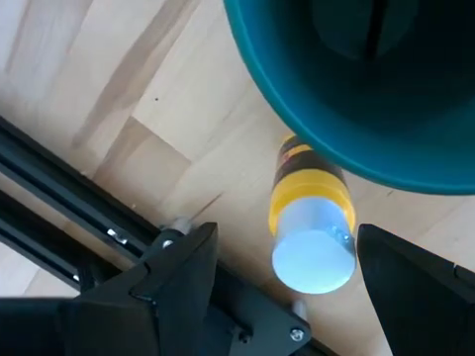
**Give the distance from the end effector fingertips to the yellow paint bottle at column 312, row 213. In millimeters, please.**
Approximately 12 millimeters

